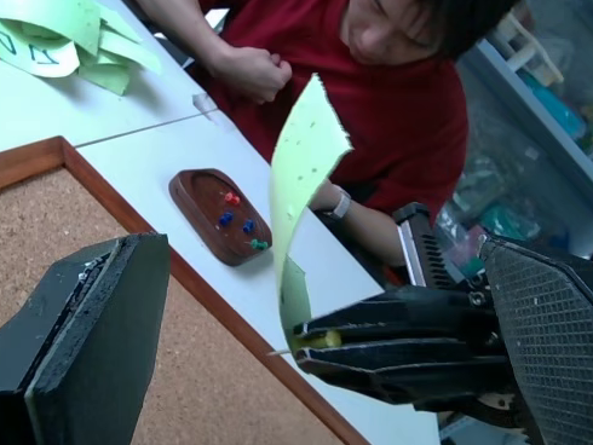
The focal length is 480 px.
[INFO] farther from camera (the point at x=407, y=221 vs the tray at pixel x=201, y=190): The tray at pixel x=201, y=190.
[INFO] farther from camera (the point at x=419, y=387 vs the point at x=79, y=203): The point at x=79, y=203.
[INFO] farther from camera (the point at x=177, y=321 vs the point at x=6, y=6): The point at x=6, y=6.
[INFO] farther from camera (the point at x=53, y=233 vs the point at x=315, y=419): The point at x=315, y=419.
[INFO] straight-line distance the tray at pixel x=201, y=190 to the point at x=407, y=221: 215 millimetres.
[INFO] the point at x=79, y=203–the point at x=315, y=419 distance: 200 millimetres.
